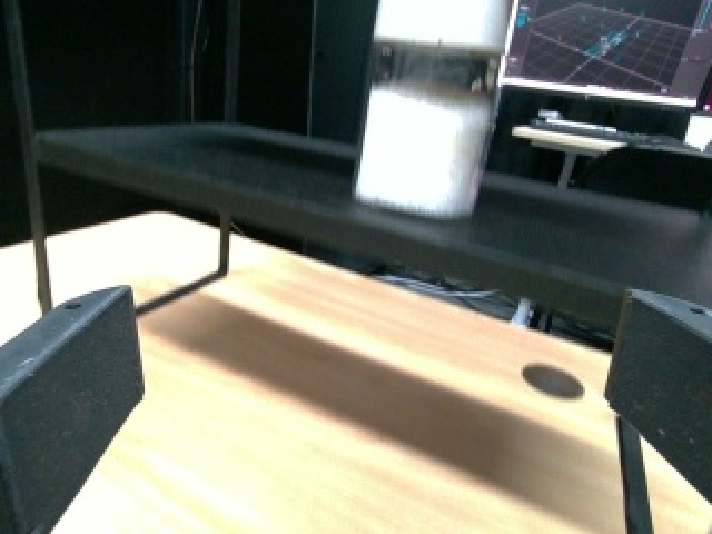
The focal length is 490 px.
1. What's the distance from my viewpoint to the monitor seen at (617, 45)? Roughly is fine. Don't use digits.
one hundred forty-six centimetres
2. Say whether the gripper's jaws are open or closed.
Open
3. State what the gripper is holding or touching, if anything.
The gripper isn't holding anything; its jaws are apart and empty.
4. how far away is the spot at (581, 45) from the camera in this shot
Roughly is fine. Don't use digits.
one hundred forty-nine centimetres
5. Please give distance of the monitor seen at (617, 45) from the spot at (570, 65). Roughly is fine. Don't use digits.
thirteen centimetres
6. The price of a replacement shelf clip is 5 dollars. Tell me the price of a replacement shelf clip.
5 dollars
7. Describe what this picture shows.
A wrist-camera view between two dark gripper jaws shows a black shelf with a blurry white and clear cylindrical object on it, standing on a light wooden table, with a lit screen and a desk in the background.
